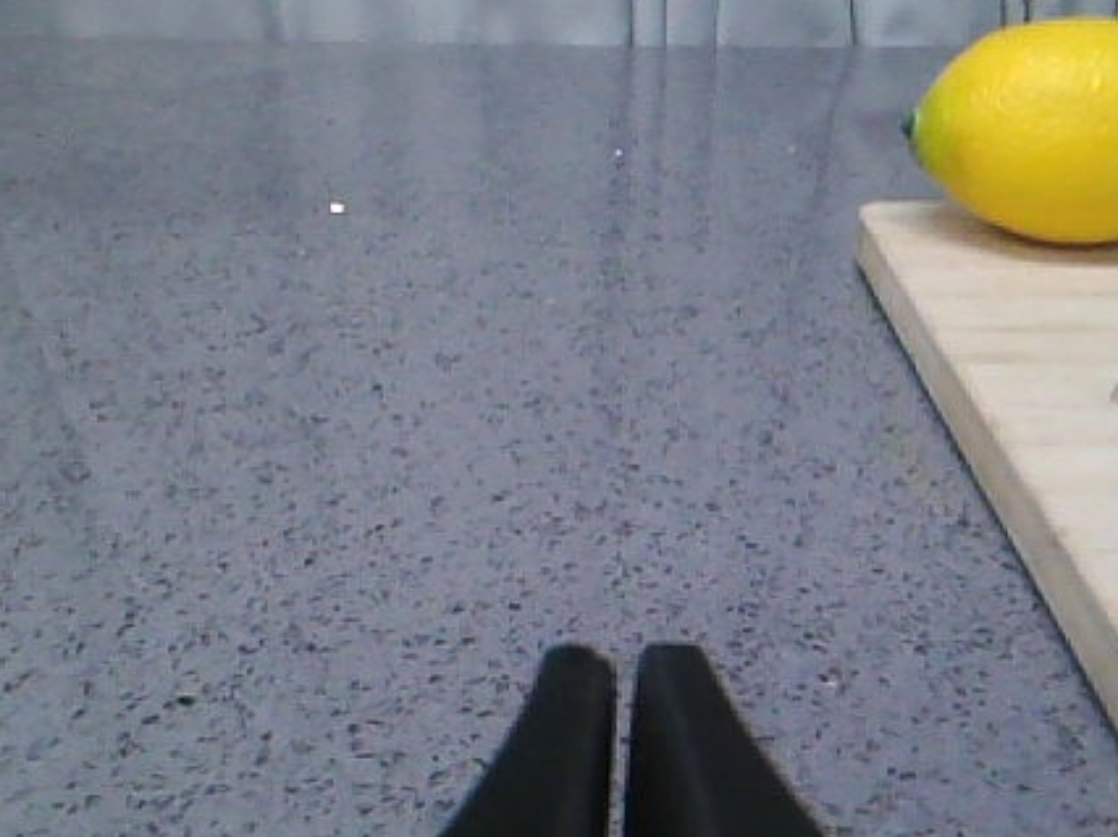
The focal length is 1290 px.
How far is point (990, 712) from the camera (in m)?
0.226
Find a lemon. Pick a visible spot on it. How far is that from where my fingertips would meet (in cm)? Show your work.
Where the fingertips would meet: at (621, 737), depth ≈ 11.6 cm
Lemon: at (1082, 127), depth ≈ 34.6 cm
Ahead = object depth - fingertip depth = 34.6 - 11.6 = 23.0 cm
Right of the fingertips ≈ 12.2 cm
Down from the fingertips ≈ -9.8 cm
Straight-line distance = √(ahead² + right² + down²) = √(23.0² + 12.2² + (-9.8)²) = 27.8 cm
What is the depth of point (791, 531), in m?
0.276
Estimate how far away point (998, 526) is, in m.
0.279
